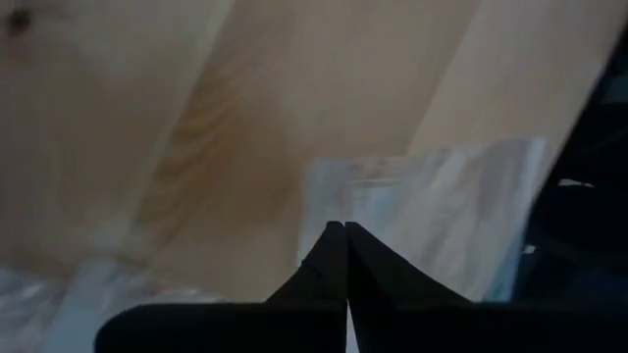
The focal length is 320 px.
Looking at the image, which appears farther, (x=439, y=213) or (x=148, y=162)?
(x=439, y=213)

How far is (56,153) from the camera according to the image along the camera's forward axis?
78 millimetres

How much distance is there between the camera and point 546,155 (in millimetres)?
188

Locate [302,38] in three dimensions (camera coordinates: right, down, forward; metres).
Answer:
(-0.004, -0.044, 0.099)

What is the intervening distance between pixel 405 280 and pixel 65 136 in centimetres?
8.8

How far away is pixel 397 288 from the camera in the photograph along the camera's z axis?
0.06 m

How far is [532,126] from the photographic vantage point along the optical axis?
17.3cm

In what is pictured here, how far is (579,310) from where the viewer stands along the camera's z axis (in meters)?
0.04

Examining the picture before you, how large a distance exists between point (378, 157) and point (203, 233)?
0.07m

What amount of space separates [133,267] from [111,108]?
47mm

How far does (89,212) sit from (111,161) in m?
0.01

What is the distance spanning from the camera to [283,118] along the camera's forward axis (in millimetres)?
104

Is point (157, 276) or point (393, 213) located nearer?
point (157, 276)

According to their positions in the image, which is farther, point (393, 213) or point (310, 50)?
point (393, 213)

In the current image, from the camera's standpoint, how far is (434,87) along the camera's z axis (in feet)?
0.43

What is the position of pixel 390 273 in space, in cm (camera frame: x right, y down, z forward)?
(1.6, 2.0, 6.9)

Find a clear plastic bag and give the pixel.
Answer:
(431, 216)

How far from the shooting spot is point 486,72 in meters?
0.14
